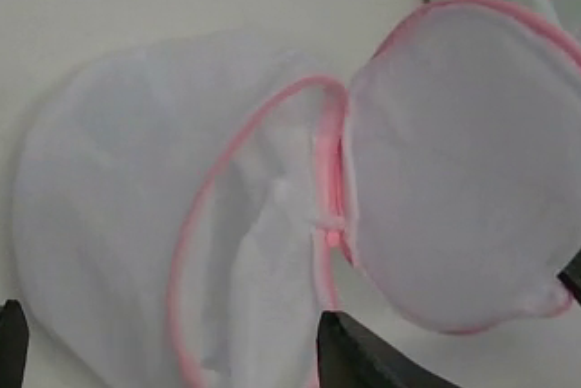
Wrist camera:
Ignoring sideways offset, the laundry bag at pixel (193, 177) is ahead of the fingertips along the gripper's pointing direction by 19.2 centimeters.
